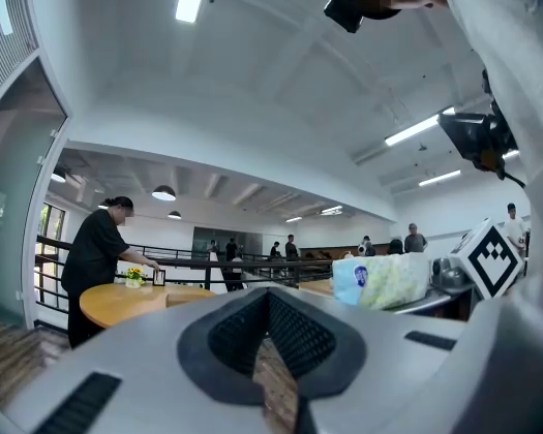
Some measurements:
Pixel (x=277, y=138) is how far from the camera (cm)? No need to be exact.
226 cm.
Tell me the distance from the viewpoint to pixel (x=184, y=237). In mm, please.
5449 mm.
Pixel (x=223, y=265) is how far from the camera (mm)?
1602 mm.
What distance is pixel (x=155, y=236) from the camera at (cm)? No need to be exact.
492 cm.
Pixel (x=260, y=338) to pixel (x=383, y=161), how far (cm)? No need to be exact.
452 cm.
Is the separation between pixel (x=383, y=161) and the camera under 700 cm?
Yes.
